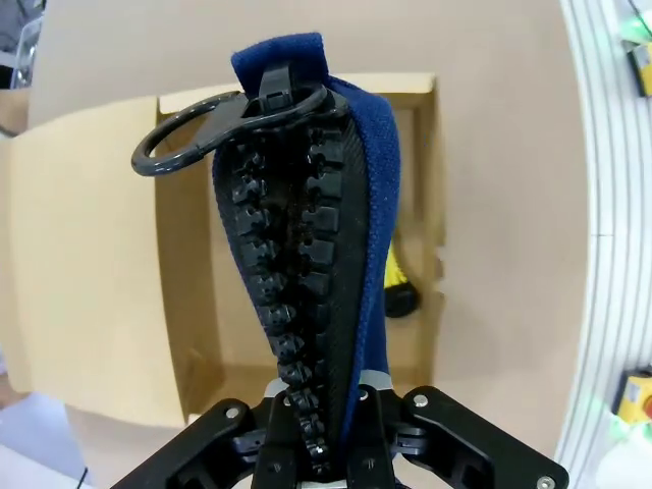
The spot at pixel [161, 112] appears at a camera distance of 0.22 meters.
The spot at pixel [207, 371] is more remote from the camera than the spot at pixel [74, 250] by 0.06 meters.
Weighing the spot at pixel [174, 266] against the spot at pixel [406, 273] for camera distance, the nearer is the spot at pixel [174, 266].
The range from the camera to the spot at pixel [533, 307] is 0.30 meters.
From the lens, the spot at pixel [17, 275] is about 0.24 meters away.
Measured point to point, the spot at pixel [533, 307] and the spot at pixel [174, 266] are 0.30 meters apart.
Taking depth into account, the spot at pixel [74, 250] and the spot at pixel [207, 371] are 0.15 meters apart.
